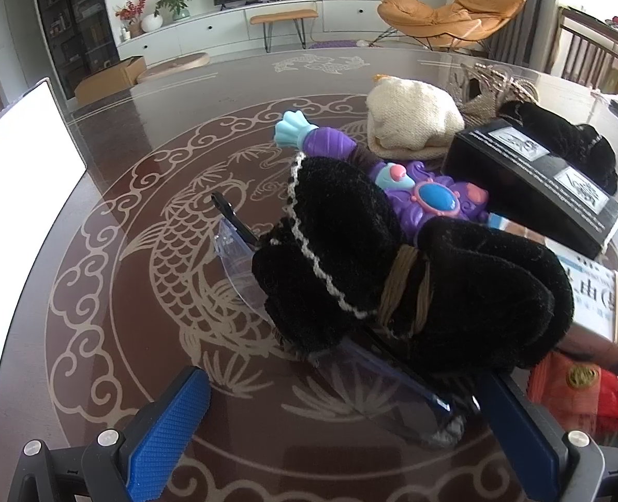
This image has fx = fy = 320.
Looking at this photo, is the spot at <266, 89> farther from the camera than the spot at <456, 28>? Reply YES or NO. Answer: NO
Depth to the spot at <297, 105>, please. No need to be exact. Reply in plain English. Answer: The estimated depth of the spot at <297, 105> from the camera is 26 cm.
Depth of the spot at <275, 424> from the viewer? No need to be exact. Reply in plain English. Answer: Along the camera's viewing axis, the spot at <275, 424> is 10 cm out.
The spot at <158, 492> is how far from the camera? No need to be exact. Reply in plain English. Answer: The distance between the camera and the spot at <158, 492> comes out to 6 cm.
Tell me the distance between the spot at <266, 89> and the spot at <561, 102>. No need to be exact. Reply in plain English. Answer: Straight-line distance, the spot at <266, 89> to the spot at <561, 102>: 37 cm.
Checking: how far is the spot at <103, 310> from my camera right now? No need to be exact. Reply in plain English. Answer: In this image, the depth of the spot at <103, 310> is roughly 14 cm.
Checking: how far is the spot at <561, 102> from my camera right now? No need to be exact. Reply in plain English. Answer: The camera depth at the spot at <561, 102> is 29 cm.
